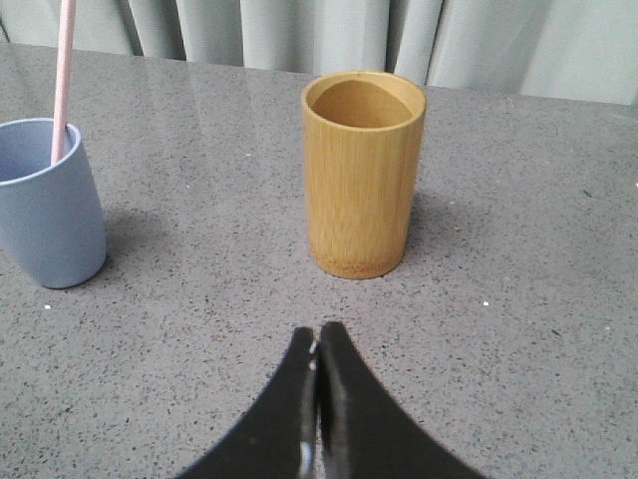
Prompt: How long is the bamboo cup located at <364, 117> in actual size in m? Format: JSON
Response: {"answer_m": 0.144}

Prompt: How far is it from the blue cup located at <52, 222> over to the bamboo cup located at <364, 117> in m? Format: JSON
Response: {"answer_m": 0.217}

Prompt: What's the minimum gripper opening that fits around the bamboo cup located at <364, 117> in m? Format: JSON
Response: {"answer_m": 0.072}

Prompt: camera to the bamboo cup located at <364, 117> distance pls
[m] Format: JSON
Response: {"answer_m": 0.350}

